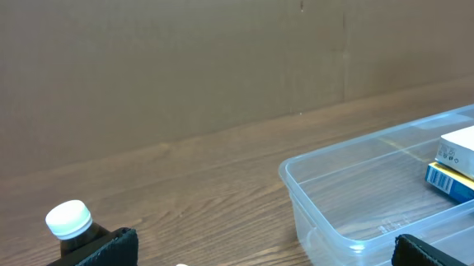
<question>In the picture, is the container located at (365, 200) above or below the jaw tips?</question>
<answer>above</answer>
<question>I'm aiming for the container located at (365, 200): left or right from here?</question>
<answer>right</answer>
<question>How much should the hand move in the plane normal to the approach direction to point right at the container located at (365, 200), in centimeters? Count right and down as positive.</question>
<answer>[13.2, 14.3]</answer>
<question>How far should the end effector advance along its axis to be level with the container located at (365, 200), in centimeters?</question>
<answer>21.6</answer>
